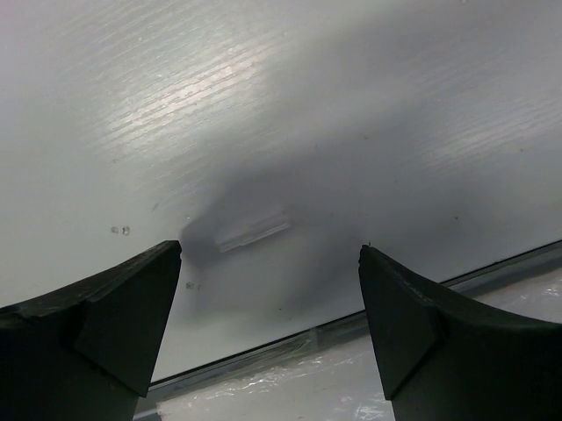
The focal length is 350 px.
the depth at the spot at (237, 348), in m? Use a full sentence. The spot at (237, 348) appears at a camera distance of 0.176 metres.
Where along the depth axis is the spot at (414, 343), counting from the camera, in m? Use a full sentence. The spot at (414, 343) has a depth from the camera of 0.085 metres.
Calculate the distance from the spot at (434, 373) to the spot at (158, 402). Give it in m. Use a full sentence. distance from the spot at (434, 373) to the spot at (158, 402) is roughly 0.166 metres
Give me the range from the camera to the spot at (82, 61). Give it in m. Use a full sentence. The camera is separated from the spot at (82, 61) by 0.130 metres.
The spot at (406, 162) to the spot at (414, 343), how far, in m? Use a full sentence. As the crow flies, the spot at (406, 162) to the spot at (414, 343) is 0.078 metres.
